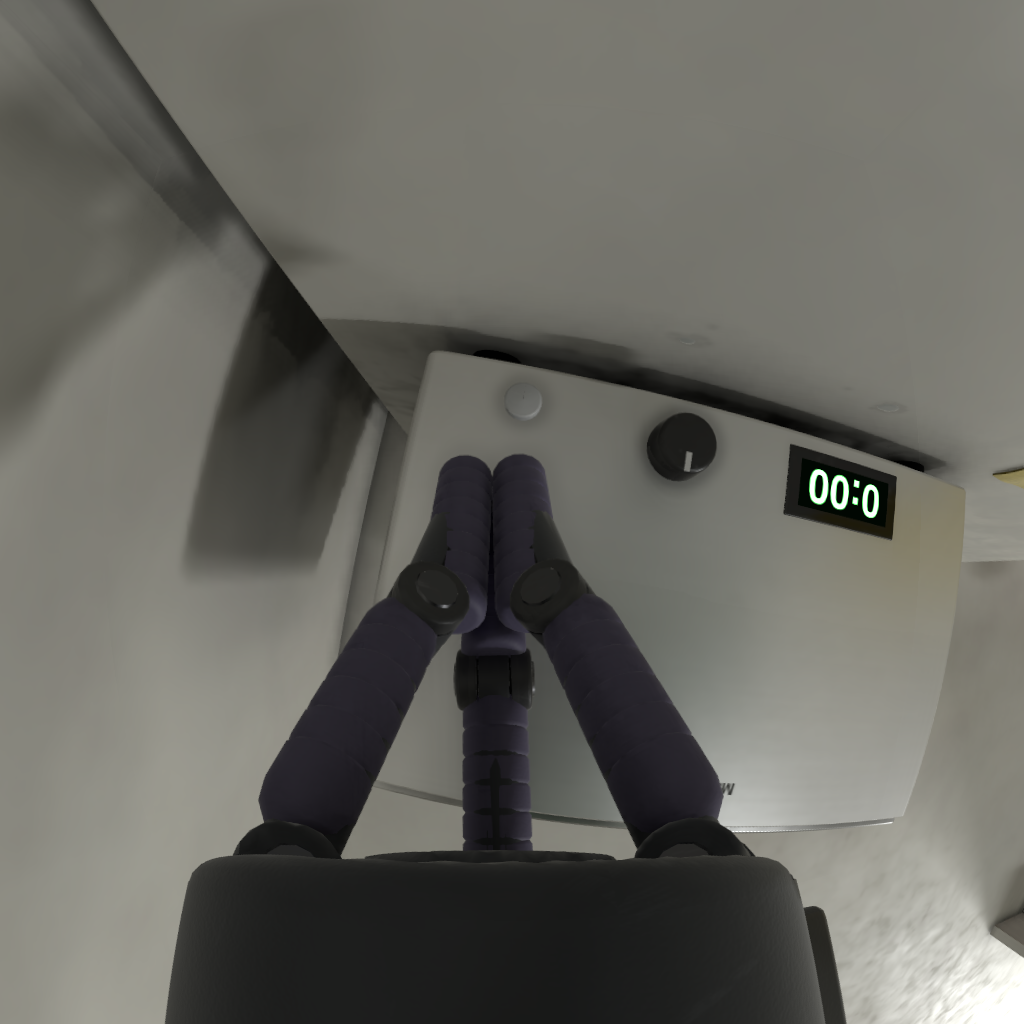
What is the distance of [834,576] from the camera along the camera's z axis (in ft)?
0.614

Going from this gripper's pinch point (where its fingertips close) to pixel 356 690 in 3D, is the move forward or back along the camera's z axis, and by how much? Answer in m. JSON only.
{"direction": "back", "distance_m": 0.061}

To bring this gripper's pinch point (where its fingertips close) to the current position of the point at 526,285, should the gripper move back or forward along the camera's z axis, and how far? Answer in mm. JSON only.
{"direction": "forward", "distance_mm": 23}

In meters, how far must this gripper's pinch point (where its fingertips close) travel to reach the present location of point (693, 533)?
0.094

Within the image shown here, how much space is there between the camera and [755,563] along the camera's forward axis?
18.7 centimetres

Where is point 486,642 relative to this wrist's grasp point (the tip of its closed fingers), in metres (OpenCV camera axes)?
(0.000, 0.027, -0.027)

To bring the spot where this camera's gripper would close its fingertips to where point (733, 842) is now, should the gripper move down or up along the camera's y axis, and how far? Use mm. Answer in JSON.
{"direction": "down", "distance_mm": 37}

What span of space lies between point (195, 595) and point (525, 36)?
0.246 meters

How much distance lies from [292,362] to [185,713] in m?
0.198

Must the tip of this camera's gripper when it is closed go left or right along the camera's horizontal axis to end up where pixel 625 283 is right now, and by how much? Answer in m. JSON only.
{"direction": "right", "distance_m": 0.038}

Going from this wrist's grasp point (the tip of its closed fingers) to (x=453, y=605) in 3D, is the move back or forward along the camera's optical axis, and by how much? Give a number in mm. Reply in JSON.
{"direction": "back", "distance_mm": 41}

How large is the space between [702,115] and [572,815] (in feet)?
0.716

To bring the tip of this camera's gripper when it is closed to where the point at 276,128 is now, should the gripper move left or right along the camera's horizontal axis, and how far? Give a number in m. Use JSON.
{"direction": "left", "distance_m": 0.050}

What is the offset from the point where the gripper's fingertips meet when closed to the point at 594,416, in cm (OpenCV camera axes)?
(3.6, -3.5, 6.2)

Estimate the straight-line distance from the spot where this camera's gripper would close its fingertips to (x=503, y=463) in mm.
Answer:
12

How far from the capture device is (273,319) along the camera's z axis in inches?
9.27

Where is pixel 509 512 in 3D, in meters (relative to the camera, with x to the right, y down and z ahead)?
(-0.001, 0.000, 0.113)

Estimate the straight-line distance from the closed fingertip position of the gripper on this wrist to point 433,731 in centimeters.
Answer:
9.9

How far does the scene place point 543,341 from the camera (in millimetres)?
193

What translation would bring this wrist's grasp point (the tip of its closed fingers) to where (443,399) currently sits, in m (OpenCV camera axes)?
(-0.021, -0.042, 0.062)
